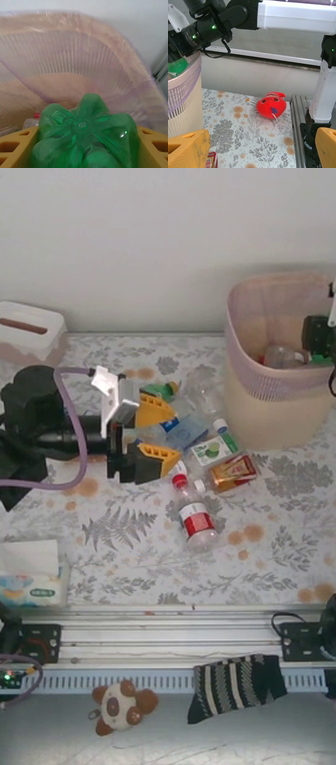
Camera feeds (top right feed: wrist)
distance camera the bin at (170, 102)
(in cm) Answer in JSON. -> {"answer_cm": 30.5}
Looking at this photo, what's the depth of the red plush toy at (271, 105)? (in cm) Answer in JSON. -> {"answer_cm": 57.1}
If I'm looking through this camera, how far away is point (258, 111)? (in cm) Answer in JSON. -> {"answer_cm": 60.7}
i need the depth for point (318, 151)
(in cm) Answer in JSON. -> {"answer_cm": 8.8}
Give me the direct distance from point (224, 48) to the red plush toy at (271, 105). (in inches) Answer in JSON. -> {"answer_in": 16.2}
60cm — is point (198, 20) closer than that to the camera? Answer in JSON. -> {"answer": true}
